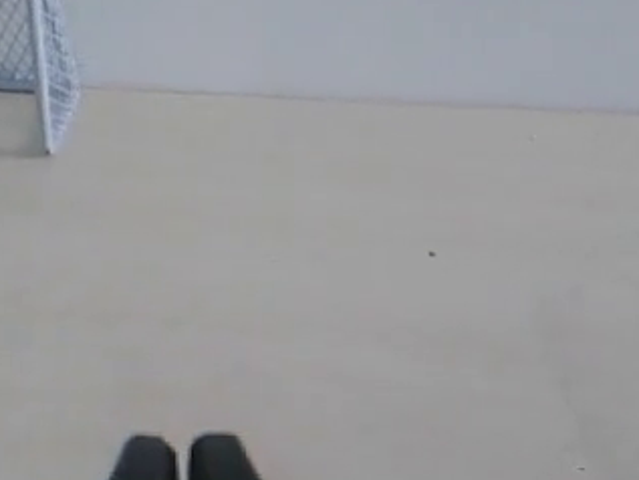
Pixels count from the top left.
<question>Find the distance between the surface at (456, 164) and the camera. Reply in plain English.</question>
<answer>The camera sees the surface at (456, 164) at a depth of 62.8 centimeters.</answer>
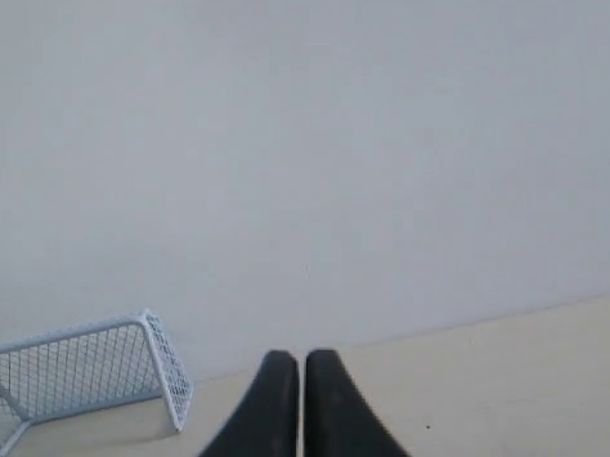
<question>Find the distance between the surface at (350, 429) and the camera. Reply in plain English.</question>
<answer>The camera sees the surface at (350, 429) at a depth of 8.7 centimeters.</answer>
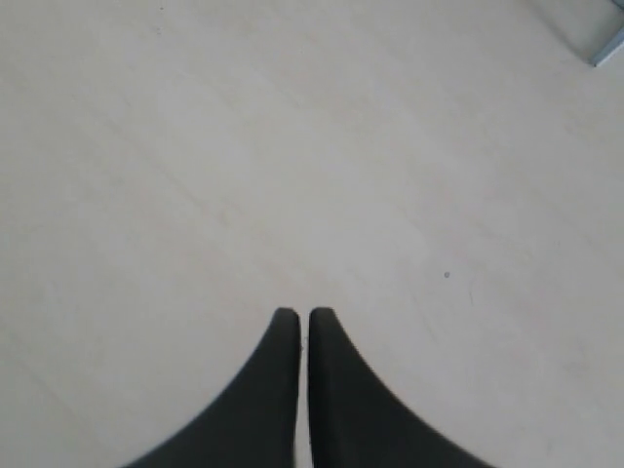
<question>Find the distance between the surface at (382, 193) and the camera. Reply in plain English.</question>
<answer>The camera sees the surface at (382, 193) at a depth of 39.6 centimeters.</answer>
